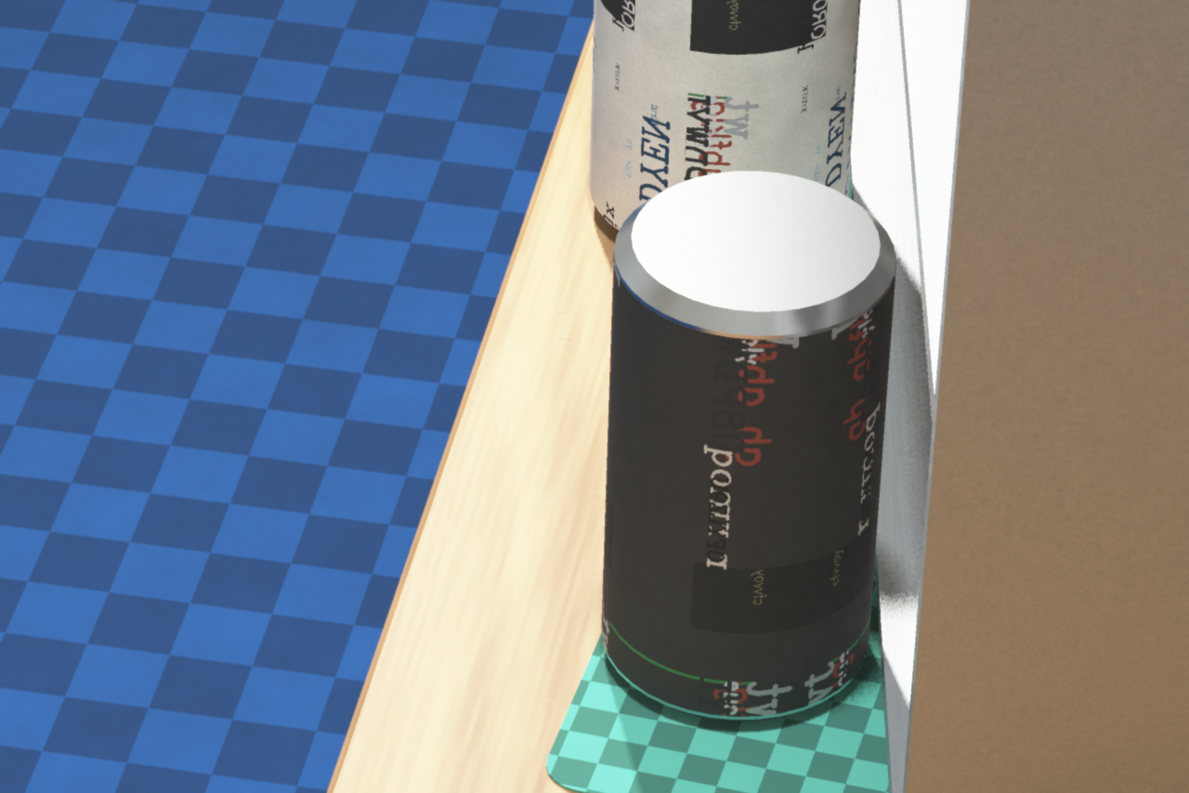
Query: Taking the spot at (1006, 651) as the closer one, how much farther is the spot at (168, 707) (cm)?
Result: roughly 139.5 centimeters
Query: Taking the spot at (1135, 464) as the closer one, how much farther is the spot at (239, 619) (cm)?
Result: roughly 148.3 centimeters
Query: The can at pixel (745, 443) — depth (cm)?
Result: roughly 116.9 centimeters
